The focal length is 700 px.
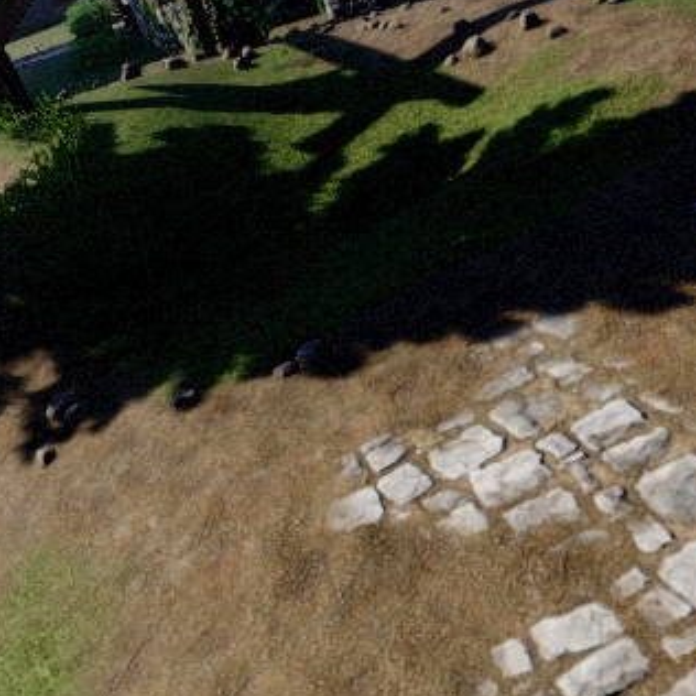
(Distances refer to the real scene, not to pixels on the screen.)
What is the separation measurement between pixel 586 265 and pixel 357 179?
4046 millimetres

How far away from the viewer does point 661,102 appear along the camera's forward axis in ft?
22.1

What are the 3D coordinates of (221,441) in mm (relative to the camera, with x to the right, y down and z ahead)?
(-865, 665, 4763)

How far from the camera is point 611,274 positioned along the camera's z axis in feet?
16.1

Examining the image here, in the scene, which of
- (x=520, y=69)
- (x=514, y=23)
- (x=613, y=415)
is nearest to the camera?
(x=613, y=415)

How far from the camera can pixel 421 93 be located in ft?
30.2

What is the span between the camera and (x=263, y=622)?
11.3 ft

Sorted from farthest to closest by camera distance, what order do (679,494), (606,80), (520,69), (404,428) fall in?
(520,69) → (606,80) → (404,428) → (679,494)

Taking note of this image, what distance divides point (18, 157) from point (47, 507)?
22.1 feet

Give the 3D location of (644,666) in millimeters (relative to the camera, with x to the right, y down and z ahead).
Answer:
(1159, 1254, 2637)

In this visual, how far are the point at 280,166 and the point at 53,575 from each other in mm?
6249

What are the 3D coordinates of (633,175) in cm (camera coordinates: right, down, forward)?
(231, -136, 594)

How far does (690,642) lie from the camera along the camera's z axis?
2.66 meters

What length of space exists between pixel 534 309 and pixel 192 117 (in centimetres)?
709

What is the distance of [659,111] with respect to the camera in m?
6.65

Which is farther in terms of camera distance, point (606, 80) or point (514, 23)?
point (514, 23)

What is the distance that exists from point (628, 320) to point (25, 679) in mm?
4134

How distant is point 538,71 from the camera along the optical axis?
8218 millimetres

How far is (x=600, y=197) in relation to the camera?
231 inches

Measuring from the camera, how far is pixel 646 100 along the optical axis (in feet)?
22.5

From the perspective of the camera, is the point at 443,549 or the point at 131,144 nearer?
the point at 443,549

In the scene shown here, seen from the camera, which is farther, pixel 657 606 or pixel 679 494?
pixel 679 494

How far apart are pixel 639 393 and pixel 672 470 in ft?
1.98
